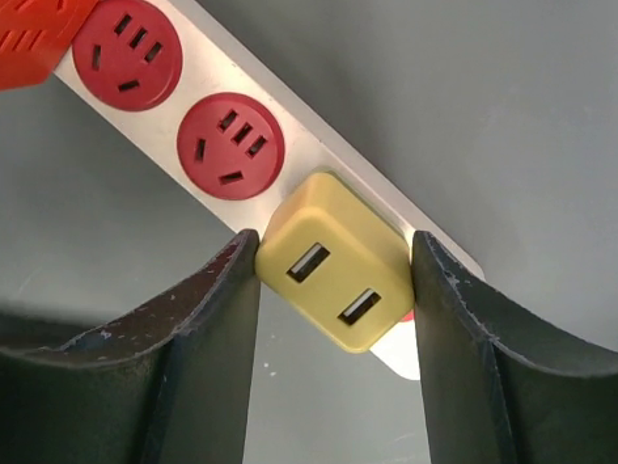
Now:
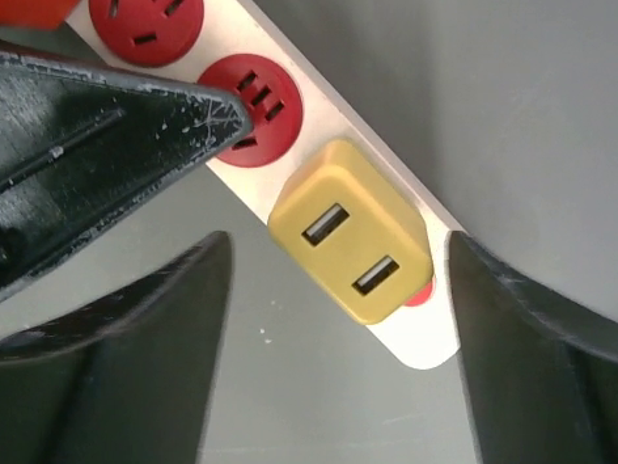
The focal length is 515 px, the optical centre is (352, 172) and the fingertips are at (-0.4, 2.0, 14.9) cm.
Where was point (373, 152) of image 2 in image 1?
[355, 179]
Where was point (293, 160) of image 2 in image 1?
[279, 191]
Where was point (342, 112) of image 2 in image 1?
[322, 141]
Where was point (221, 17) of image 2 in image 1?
[199, 60]
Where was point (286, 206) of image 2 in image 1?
[270, 244]
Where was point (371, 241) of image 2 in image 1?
[352, 276]
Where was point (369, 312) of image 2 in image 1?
[357, 341]
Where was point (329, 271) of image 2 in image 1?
[315, 306]
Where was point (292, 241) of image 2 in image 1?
[278, 279]
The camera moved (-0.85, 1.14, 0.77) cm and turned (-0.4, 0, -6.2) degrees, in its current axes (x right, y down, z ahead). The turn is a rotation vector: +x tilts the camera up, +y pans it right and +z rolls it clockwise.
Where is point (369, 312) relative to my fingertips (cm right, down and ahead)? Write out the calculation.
In image 1: (357, 341)
Lens distortion: small
With the camera's turn undone = (357, 341) rotated by (0.4, 0, 6.2) degrees = (339, 337)
Shift in x = 339 - 369 = -30 px
Pixels from centre = 339 - 352 = -13 px
Depth = (focal length × move right - pixels from centre × move ahead) / shift = (515 × (-0.85) - (-13) × 0.77) / (-30) = (-437.75 - (-10.01)) / (-30) = -427.74 / (-30) = 14.3 cm
Right of the camera = (x - centre x) × depth / focal length = (369 - 352) × 14.3 / 515 = 0.5 cm
Down from the camera = (y - centre y) × depth / focal length = (312 - 172) × 14.3 / 515 = 3.9 cm
Offset = (right, down, depth) - fingertips = (0.5, 3.9, 14.3) - (-0.4, 2.0, 14.9) = (0.9, 1.9, -0.6) cm
Would the fingertips close on that exact spot? yes
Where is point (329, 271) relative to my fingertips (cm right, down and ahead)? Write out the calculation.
In image 1: (315, 306)
Lens distortion: small
With the camera's turn undone = (315, 306) rotated by (0.4, 0, 6.2) degrees = (301, 297)
Shift in x = 301 - 329 = -28 px
Pixels from centre = 301 - 352 = -51 px
Depth = (focal length × move right - pixels from centre × move ahead) / shift = (515 × (-0.85) - (-51) × 0.77) / (-28) = (-437.75 - (-39.27)) / (-28) = -398.48 / (-28) = 14.2 cm
Right of the camera = (x - centre x) × depth / focal length = (329 - 352) × 14.2 / 515 = -0.6 cm
Down from the camera = (y - centre y) × depth / focal length = (271 - 172) × 14.2 / 515 = 2.7 cm
Offset = (right, down, depth) - fingertips = (-0.6, 2.7, 14.2) - (-0.4, 2.0, 14.9) = (-0.2, 0.7, -0.7) cm
Would the fingertips close on that exact spot? yes
